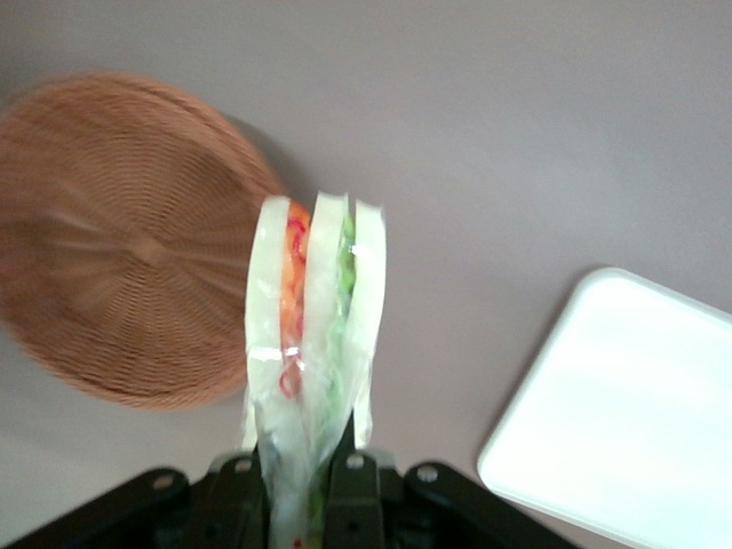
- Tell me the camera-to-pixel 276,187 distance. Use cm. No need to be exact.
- ~36 cm
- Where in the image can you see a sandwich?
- 315,343
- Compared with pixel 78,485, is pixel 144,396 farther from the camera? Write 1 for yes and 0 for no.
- 0
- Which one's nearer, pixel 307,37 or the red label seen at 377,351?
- Not in this picture
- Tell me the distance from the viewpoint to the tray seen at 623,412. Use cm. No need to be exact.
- ~46 cm
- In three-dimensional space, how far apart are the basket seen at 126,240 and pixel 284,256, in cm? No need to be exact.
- ~35 cm
